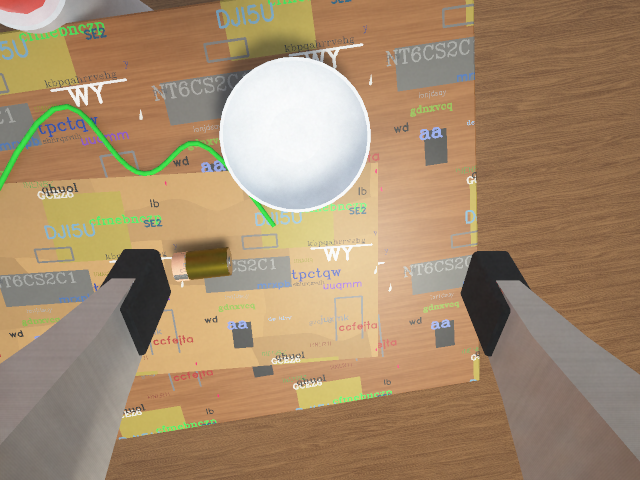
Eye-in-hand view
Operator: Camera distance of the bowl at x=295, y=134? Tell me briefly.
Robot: Maybe 0.431 m.
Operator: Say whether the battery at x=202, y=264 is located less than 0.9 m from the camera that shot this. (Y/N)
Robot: Y
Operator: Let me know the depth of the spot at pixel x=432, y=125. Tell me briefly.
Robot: Roughly 0.442 m.
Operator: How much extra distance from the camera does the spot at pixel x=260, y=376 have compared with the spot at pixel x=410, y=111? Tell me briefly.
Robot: The spot at pixel x=260, y=376 is 0.094 m farther back.
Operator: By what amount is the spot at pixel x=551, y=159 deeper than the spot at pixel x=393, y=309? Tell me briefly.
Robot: Estimated 0.917 m.
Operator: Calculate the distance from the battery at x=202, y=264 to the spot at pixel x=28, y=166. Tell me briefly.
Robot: About 0.211 m.
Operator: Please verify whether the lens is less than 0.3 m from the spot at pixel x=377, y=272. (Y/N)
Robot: N
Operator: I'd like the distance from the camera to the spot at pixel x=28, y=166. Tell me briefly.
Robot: Looks like 0.427 m.
